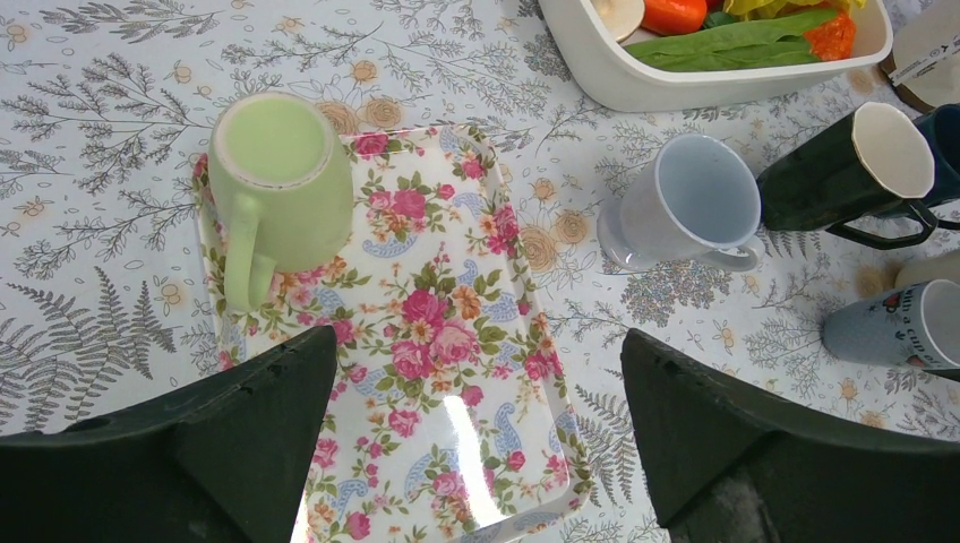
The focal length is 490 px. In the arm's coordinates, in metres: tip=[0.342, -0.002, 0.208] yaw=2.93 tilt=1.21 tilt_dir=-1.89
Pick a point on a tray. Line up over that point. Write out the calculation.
Tray: at (453, 341)
Going straight down, the gripper lands at: (400, 391)
Error right in the picture ≈ 0.035 m
Error up in the picture ≈ 0.035 m
Picture right, in the arm's axes = (cos(yaw), sin(yaw)) = (cos(2.93), sin(2.93)) = (-0.978, 0.210)
Picture up, in the arm's axes = (-sin(yaw), cos(yaw)) = (-0.210, -0.978)
Move = error right * picture right + error up * picture up = 0.035 * (-0.978, 0.210) + 0.035 * (-0.210, -0.978) = (-0.042, -0.027) m
New position = tip + move = (0.342, -0.002) + (-0.042, -0.027) = (0.300, -0.029) m
Length of the move = sqrt((-0.042)^2 + (-0.027)^2) = 0.050 m
Lined up before moving (within 0.02 m)? 0.050 >= 0.02, so no
